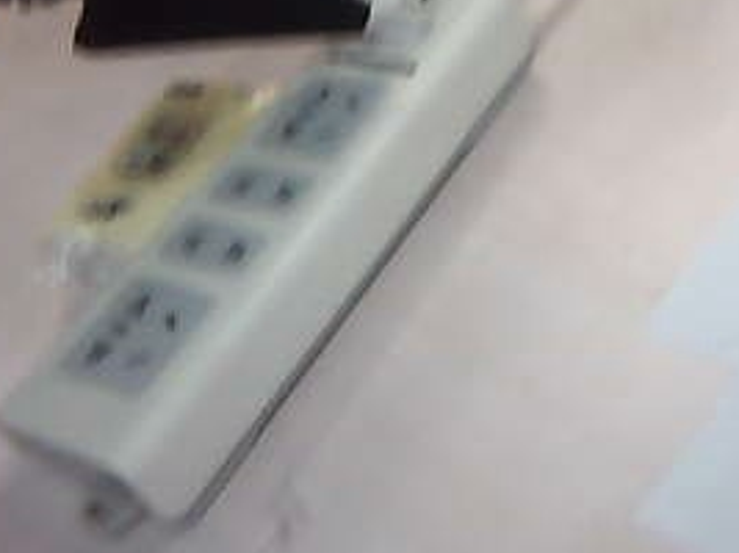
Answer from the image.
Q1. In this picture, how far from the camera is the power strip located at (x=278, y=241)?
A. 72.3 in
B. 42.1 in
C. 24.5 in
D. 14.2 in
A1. D

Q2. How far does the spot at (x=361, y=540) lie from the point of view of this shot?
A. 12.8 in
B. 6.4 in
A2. A

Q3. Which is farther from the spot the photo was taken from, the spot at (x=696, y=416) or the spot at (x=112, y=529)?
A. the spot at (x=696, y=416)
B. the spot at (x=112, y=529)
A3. B

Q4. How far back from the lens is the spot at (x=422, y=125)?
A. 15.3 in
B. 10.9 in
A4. A

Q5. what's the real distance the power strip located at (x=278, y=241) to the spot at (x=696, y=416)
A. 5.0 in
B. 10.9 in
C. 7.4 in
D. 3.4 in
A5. A

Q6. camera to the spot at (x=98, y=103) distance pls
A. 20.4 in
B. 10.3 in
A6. A

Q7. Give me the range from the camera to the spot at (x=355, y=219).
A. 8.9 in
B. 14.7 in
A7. B

